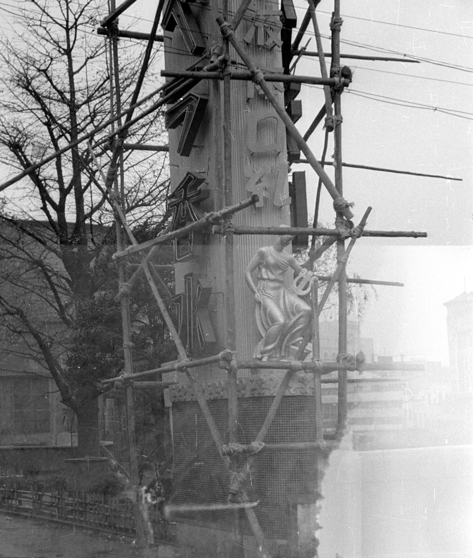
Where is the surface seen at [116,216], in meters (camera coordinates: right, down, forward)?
(-1.99, -1.03, 14.43)

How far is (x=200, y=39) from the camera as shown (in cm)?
1312

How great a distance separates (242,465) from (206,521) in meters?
1.87

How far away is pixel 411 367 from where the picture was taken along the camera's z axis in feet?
38.8

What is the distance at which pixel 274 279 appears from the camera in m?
11.7

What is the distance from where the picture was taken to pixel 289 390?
11.3 metres

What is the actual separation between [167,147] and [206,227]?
401 cm

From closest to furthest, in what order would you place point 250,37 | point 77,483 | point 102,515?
point 250,37, point 102,515, point 77,483

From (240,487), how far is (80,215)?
11.8m

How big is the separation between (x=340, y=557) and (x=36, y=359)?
1062 cm

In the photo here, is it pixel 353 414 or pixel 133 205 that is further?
pixel 133 205

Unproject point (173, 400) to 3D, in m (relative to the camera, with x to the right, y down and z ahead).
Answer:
(-0.98, 1.89, 13.45)

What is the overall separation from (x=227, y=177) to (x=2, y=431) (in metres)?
10.7

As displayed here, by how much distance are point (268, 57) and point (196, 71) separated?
61.3 inches

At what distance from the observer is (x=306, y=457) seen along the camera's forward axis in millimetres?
11266

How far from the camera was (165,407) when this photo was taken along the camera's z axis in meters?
17.9

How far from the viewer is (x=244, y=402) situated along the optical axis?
11.6 meters

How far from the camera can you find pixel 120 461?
18.6 meters

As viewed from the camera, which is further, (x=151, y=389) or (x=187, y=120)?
(x=151, y=389)

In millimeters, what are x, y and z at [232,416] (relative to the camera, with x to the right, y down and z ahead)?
(-55, 1686, 10656)

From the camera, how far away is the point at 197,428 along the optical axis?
1279cm

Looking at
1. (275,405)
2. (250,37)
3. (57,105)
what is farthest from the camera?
(57,105)

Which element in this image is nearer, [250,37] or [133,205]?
[250,37]
